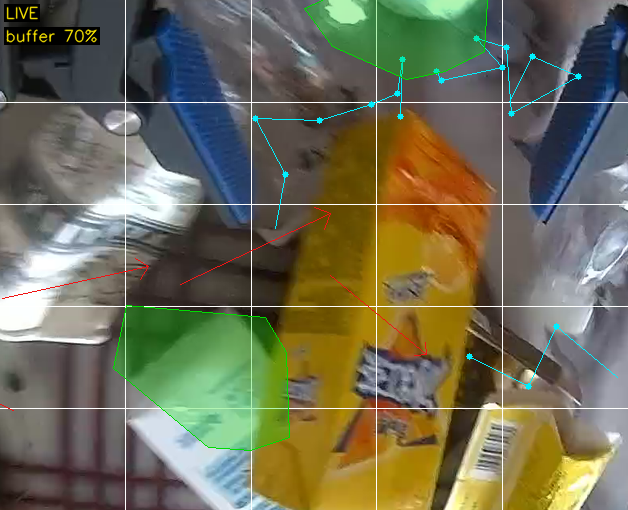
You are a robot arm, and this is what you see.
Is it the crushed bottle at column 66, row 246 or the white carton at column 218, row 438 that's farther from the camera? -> As for the crushed bottle at column 66, row 246 and the white carton at column 218, row 438, the farther away is the white carton.
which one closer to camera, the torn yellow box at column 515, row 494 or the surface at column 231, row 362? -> Out of the torn yellow box at column 515, row 494 and the surface at column 231, row 362, closest to the camera is the surface at column 231, row 362.
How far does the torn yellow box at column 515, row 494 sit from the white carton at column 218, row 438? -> From the white carton at column 218, row 438 to the torn yellow box at column 515, row 494 it is 14.9 centimetres.
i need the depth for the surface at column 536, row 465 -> Seen from the camera, the surface at column 536, row 465 lies at a depth of 19.4 centimetres.
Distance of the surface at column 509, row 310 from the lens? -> The distance from the camera to the surface at column 509, row 310 is 23.9 centimetres.
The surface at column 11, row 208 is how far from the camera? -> The estimated depth of the surface at column 11, row 208 from the camera is 12.5 centimetres.
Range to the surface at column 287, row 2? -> As far as I can tell, the surface at column 287, row 2 is 18.5 centimetres from the camera.
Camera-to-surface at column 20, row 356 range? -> Looking through the camera, the surface at column 20, row 356 is about 16.8 centimetres away.
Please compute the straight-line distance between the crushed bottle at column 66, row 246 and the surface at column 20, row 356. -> Between the crushed bottle at column 66, row 246 and the surface at column 20, row 356, the distance is 6.9 centimetres.
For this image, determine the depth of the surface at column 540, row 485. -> The distance from the camera to the surface at column 540, row 485 comes out to 19.0 centimetres.
